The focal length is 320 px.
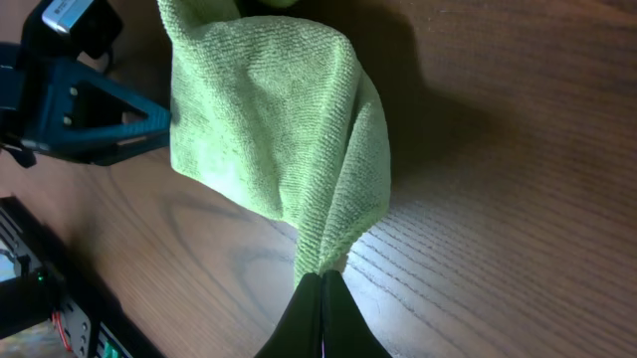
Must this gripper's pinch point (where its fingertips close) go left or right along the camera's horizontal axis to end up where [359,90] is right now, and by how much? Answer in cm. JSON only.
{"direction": "right", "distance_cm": 2.3}

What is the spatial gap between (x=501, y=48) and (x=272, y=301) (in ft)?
0.73

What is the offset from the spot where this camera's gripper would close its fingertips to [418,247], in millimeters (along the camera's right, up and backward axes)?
(60, -6, -93)

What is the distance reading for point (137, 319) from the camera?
0.36 meters

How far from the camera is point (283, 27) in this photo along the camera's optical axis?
171mm

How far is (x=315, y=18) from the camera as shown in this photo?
0.20m

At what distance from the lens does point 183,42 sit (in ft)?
0.59

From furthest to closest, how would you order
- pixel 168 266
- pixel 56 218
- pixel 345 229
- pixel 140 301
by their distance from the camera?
1. pixel 56 218
2. pixel 140 301
3. pixel 168 266
4. pixel 345 229

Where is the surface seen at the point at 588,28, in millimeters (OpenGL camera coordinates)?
(118, 65, -138)

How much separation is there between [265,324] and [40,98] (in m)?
0.23

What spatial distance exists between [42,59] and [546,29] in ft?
0.97

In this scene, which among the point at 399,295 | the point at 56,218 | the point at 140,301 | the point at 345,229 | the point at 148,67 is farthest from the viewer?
the point at 56,218

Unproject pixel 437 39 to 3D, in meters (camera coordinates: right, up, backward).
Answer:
(0.064, 0.073, -0.169)

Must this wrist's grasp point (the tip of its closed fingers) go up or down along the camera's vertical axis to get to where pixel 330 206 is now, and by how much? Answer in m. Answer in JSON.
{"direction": "up", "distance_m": 0.023}

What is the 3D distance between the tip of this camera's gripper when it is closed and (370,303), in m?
0.13

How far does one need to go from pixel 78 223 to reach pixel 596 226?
498 mm

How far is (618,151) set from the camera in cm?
13.8

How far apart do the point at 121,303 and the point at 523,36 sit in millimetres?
444

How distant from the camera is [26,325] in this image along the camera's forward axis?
363mm

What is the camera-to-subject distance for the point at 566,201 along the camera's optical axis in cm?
14.9

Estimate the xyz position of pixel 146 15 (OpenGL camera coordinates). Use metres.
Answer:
(-0.151, 0.146, -0.287)

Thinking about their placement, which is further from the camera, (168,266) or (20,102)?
(168,266)

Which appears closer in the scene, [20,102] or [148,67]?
[20,102]

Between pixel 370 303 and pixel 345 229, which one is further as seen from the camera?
pixel 370 303

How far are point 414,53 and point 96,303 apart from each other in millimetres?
431

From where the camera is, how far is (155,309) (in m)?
0.34

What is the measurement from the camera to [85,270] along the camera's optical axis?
0.41 metres
